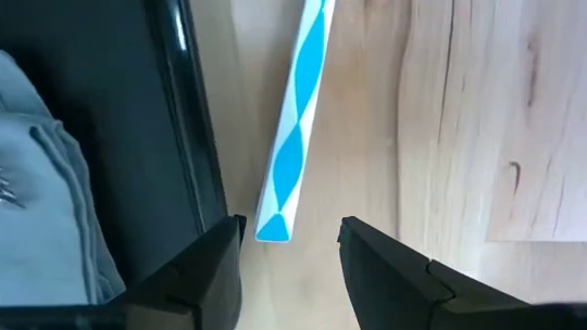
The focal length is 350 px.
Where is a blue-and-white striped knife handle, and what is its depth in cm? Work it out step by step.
Position in the image: (297, 118)
Opposite edges: (281, 108), (315, 114)
Apparent size = sqrt((315 - 281)^2 + (114 - 108)^2) = 35 px
True size ≈ 1.2 cm
Depth = focal length * true size / apparent size = 350 * 1.2 / 35 = 12.0 cm
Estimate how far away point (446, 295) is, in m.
0.060
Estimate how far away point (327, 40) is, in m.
0.116
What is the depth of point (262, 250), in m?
0.159
